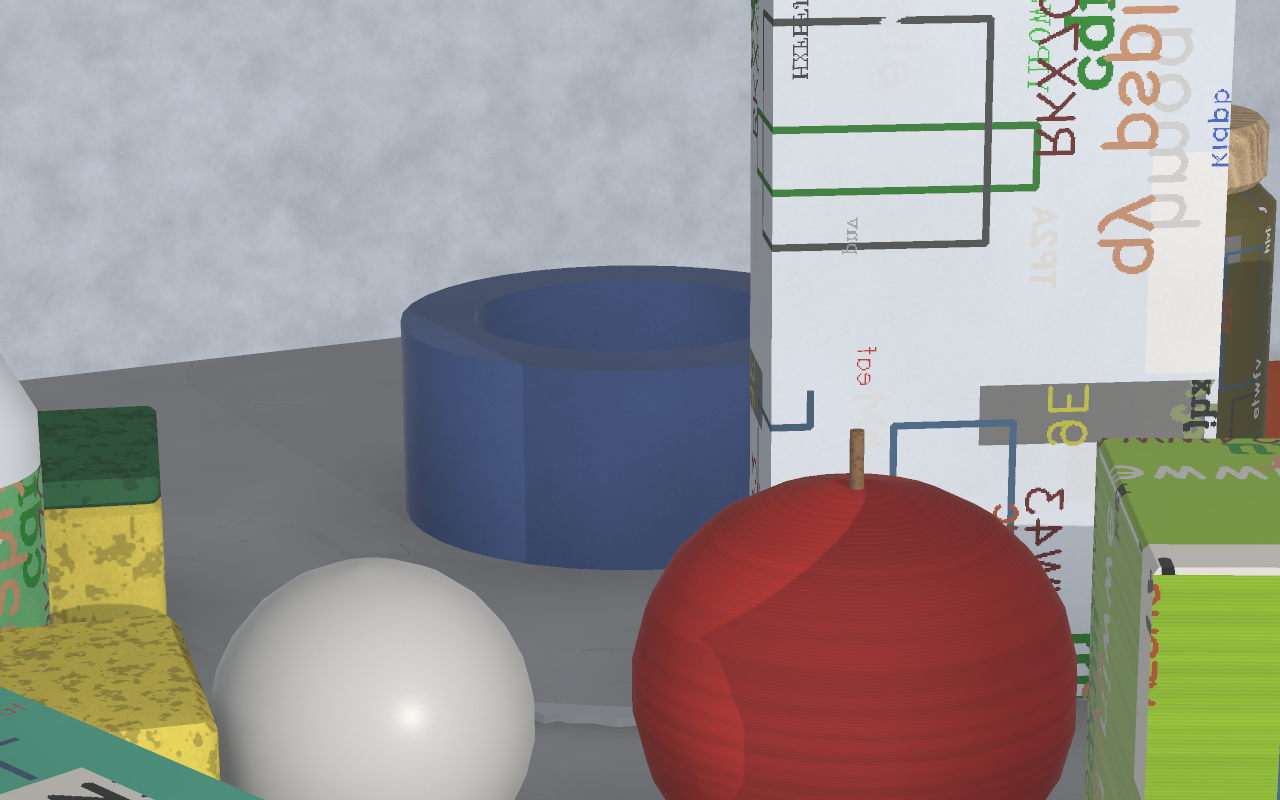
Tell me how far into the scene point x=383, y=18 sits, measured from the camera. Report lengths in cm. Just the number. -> 316.6
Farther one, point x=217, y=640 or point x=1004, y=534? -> point x=217, y=640
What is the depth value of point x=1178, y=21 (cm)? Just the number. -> 57.1
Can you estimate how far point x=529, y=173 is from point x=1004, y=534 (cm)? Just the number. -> 275.9
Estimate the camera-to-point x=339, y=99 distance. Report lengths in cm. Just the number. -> 317.8
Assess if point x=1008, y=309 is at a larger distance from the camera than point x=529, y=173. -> No.
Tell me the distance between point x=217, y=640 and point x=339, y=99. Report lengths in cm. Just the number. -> 257.0
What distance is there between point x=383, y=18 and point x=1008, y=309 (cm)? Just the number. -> 263.5
